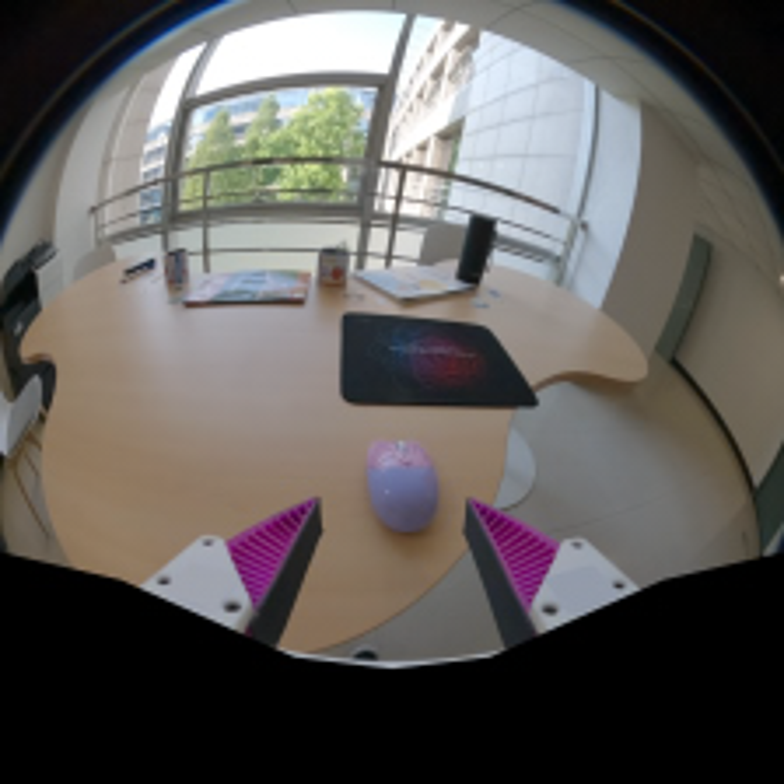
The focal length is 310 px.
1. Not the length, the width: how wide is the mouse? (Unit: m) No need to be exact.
About 0.06 m.
